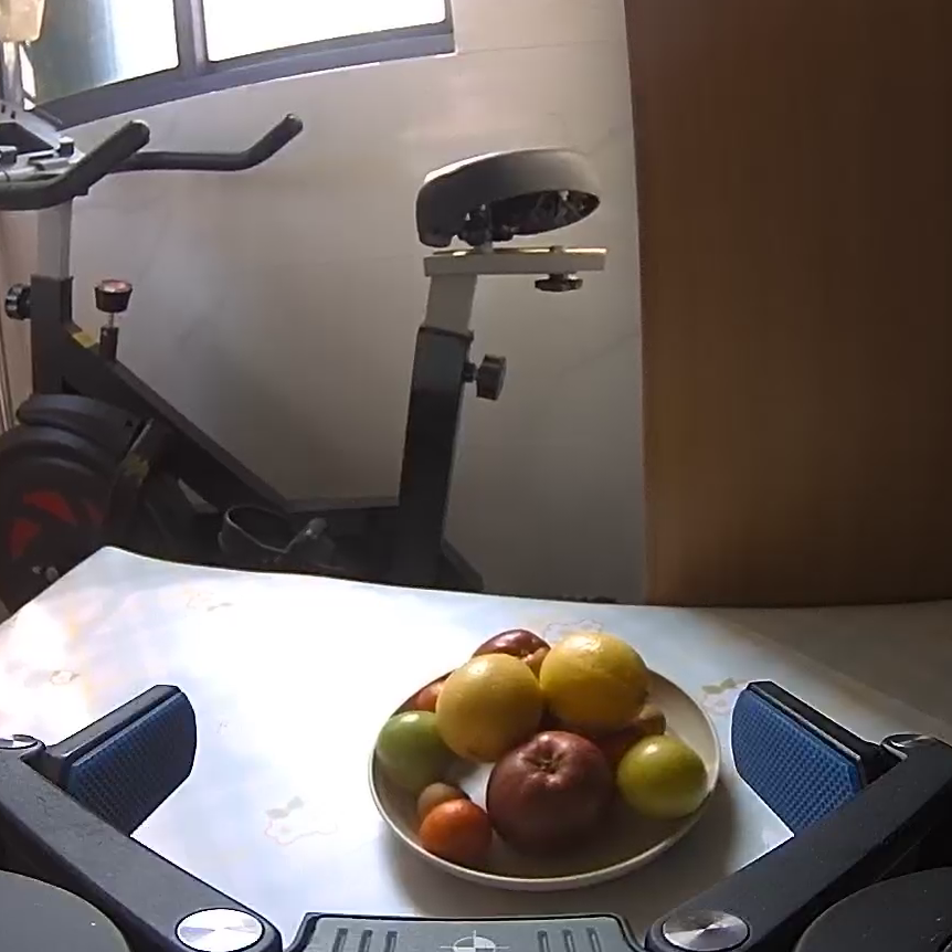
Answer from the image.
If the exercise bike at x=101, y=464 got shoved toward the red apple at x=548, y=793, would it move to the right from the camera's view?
yes
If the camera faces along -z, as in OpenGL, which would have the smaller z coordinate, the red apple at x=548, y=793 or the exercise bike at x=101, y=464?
the exercise bike
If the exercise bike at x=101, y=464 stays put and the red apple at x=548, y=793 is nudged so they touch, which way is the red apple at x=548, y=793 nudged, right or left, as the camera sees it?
left
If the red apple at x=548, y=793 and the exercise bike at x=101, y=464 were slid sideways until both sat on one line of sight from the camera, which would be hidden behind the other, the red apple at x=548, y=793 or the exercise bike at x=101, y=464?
the exercise bike
